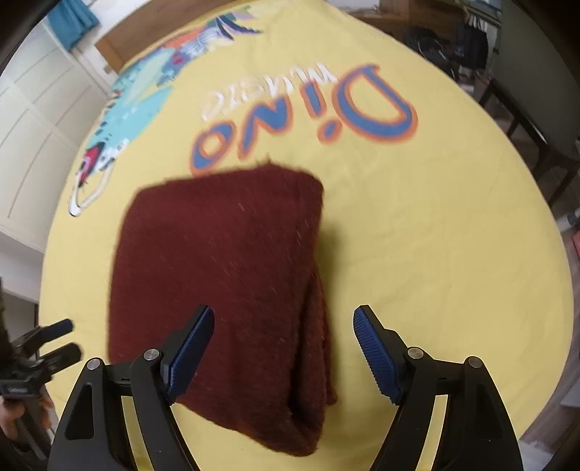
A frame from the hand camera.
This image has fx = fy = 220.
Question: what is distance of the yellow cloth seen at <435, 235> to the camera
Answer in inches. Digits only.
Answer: 7.9

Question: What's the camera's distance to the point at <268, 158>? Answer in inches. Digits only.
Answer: 11.0

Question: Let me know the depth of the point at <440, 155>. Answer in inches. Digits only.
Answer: 9.0

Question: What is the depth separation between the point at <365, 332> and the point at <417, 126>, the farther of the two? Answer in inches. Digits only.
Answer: 6.2

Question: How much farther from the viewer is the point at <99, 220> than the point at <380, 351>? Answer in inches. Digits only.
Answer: 11.4

